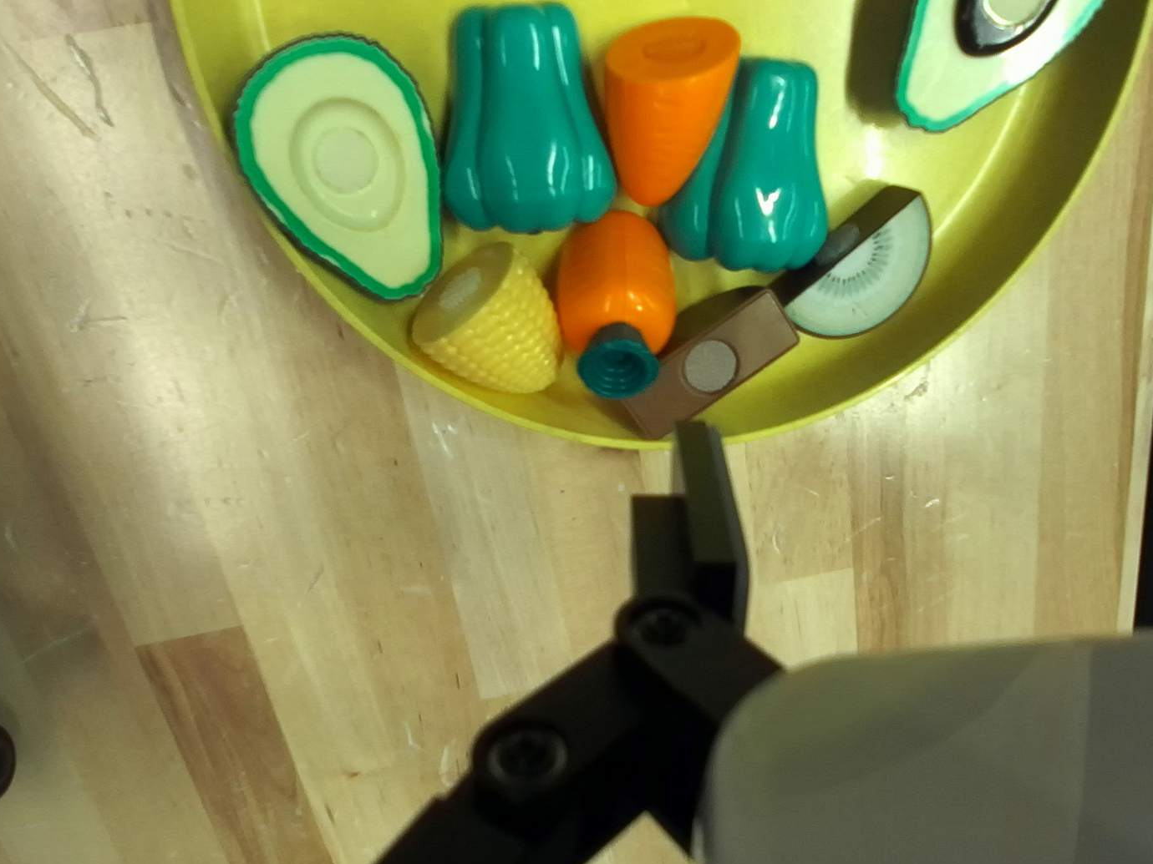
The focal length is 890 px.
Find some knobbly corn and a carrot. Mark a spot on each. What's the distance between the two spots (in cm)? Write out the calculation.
Knobbly corn: pixel (489, 316), depth ≈ 23.0 cm
Carrot: pixel (663, 102), depth ≈ 22.0 cm
Offset in the image plane ≈ 6.8 cm
Depth offset = 23.0 - 22.0 = 1.0 cm
Total distance = √(offset in the image plane² + depth offset²) = √(6.8² + 1.0²) = 6.9 cm
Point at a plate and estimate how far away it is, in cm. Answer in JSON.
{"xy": [972, 219], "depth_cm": 27.2}
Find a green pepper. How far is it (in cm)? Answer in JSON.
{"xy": [525, 125], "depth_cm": 22.5}
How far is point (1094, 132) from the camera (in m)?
0.249
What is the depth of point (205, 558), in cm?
28.5
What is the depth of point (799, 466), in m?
0.303
